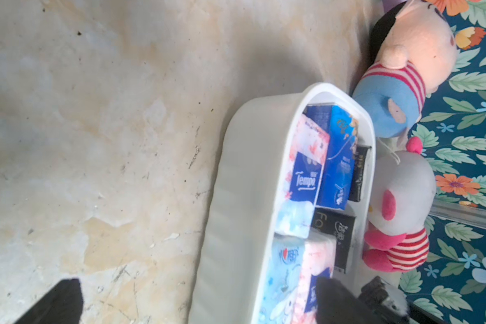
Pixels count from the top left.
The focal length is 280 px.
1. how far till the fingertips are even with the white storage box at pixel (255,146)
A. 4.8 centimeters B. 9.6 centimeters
B
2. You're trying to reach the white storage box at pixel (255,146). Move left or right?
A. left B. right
B
